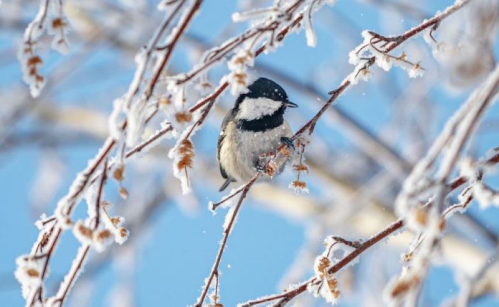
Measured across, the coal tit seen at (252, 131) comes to 45 millimeters.
